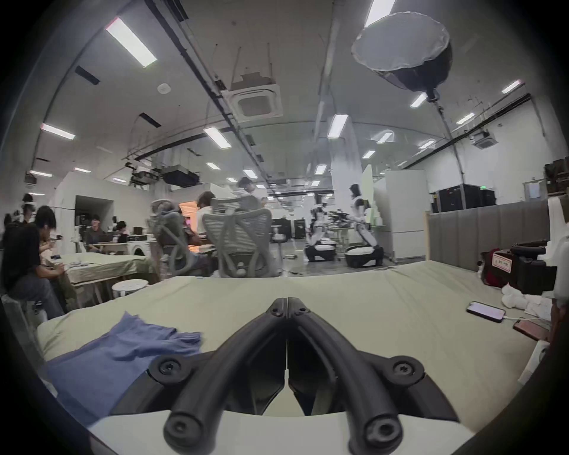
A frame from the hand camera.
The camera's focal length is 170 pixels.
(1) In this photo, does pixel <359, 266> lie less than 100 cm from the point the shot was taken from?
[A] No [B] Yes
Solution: [A]
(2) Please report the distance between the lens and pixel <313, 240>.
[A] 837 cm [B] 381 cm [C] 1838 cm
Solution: [B]
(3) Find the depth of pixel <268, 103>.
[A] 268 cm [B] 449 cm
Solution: [A]
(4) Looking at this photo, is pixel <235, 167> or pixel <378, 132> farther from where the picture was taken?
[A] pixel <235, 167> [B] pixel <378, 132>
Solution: [A]
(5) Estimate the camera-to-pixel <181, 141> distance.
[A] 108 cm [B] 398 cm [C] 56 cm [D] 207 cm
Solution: [B]
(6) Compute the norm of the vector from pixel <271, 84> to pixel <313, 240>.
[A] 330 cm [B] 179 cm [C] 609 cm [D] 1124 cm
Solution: [A]
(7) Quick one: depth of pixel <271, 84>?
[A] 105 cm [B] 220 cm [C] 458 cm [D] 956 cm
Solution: [B]
